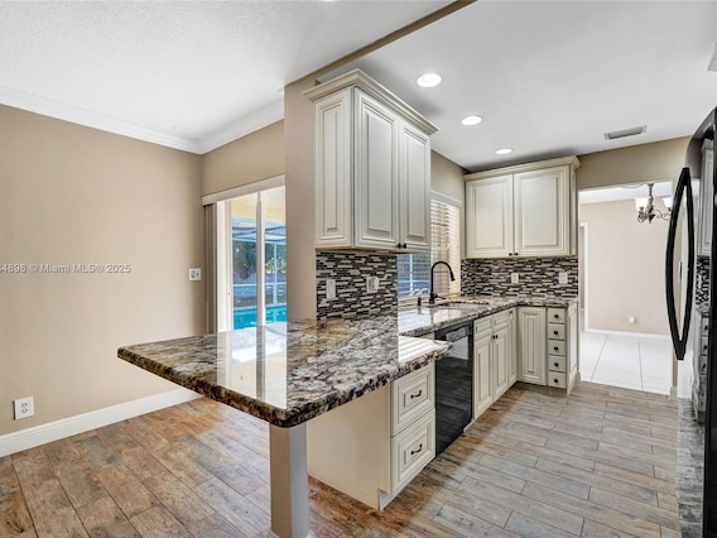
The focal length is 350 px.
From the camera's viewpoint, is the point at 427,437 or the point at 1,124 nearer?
the point at 427,437

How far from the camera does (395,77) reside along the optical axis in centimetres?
217

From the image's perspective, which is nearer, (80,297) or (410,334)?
(410,334)

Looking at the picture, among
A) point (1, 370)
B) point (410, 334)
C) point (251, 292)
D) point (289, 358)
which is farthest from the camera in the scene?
point (251, 292)

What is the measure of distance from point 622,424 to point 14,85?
497cm

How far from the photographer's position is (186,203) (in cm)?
355

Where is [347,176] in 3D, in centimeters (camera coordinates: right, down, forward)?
(-5, -52, 198)

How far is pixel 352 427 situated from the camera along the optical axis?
1.88 meters

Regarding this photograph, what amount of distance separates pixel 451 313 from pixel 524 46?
1.69 metres

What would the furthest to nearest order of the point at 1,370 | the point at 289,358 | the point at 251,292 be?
1. the point at 251,292
2. the point at 1,370
3. the point at 289,358

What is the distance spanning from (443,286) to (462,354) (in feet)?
4.82

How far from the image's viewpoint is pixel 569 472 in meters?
2.04

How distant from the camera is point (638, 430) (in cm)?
254

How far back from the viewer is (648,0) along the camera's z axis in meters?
1.51

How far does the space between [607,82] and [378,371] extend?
7.95 ft

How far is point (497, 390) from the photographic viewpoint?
3021mm

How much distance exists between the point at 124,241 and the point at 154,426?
1.57 metres

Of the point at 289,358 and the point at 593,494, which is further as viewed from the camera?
the point at 593,494

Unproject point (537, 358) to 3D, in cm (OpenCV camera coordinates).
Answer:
(175, 87, 335)

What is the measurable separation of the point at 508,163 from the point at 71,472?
4619 mm

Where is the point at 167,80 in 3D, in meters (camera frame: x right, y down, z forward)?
(-1.25, -1.24, 2.36)

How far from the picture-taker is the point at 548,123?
2816mm

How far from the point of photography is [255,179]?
3.12 meters
